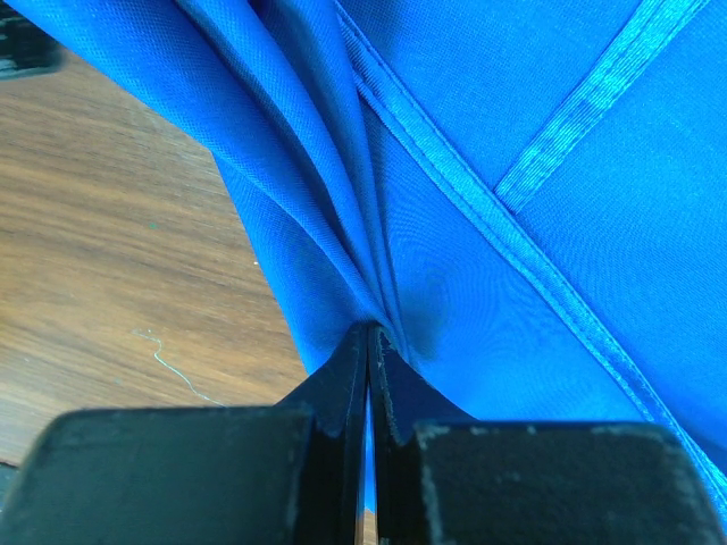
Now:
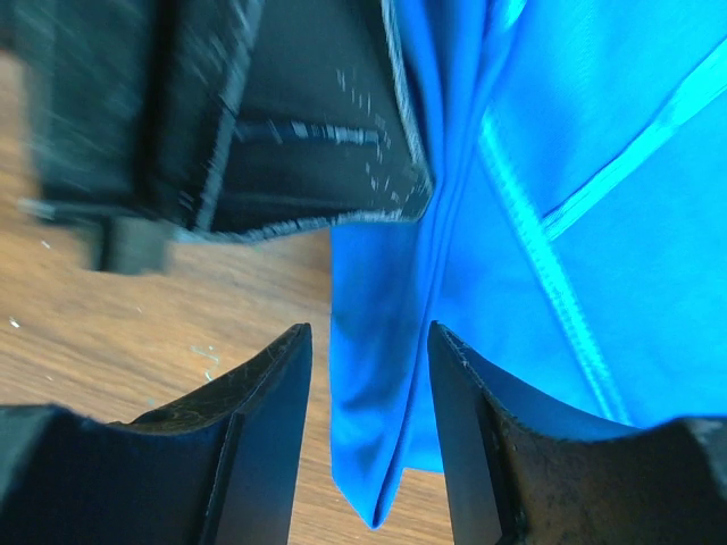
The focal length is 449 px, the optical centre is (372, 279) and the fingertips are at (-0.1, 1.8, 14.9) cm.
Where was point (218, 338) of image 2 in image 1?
[153, 321]
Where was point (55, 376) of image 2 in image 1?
[30, 358]
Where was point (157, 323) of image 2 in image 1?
[91, 306]
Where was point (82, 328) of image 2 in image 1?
[32, 314]
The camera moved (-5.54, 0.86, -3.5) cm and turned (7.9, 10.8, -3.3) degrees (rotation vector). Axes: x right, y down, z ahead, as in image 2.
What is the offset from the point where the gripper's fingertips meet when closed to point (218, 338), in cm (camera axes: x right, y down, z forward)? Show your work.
Match in image 1: (153, 321)
Lens distortion: small
Without the rotation = (153, 321) rotated by (-7.9, -10.8, 3.3) degrees = (25, 377)
Shift in x = 25 - 218 = -193 px
Pixels from centre = 25 - 372 = -347 px
Depth = (focal length * move right - pixels from centre * move ahead) / shift = (449 * (-5.54) - (-347) * (-3.5)) / (-193) = (-2487.46 - 1214.5) / (-193) = -3701.96 / (-193) = 19.2 cm
Right of the camera = (x - centre x) * depth / focal length = (218 - 372) * 19.2 / 449 = -6.6 cm
Down from the camera = (y - centre y) * depth / focal length = (338 - 279) * 19.2 / 449 = 2.5 cm
Offset = (right, down, depth) - fingertips = (-6.6, 2.5, 19.2) - (-0.1, 1.8, 14.9) = (-6.5, 0.7, 4.3) cm
Between the fingers? no
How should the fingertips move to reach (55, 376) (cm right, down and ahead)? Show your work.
Match in image 1: (30, 358)
Lens distortion: small
Without the rotation = (30, 358) rotated by (-7.9, -10.8, 3.3) degrees = (-153, 419)
Shift in x = -153 - 55 = -208 px
Pixels from centre = -153 - 372 = -525 px
Depth = (focal length * move right - pixels from centre * move ahead) / shift = (449 * (-5.54) - (-525) * (-3.5)) / (-208) = (-2487.46 - 1837.5) / (-208) = -4324.96 / (-208) = 20.8 cm
Right of the camera: about -15.0 cm
Down from the camera: about 4.6 cm
Offset = (right, down, depth) - fingertips = (-15.0, 4.6, 20.8) - (-0.1, 1.8, 14.9) = (-14.9, 2.8, 5.9) cm
Between the fingers? no
